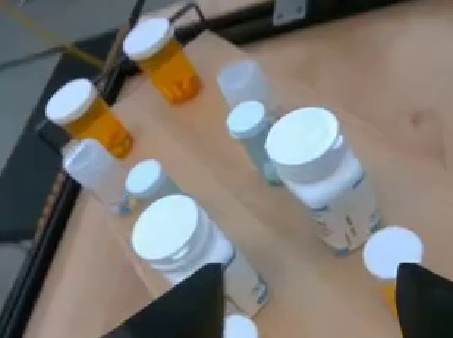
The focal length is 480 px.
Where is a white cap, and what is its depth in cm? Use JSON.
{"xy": [393, 248], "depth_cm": 21.3}
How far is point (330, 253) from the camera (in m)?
0.297
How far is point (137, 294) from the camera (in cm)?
52.9
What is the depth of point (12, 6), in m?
3.861
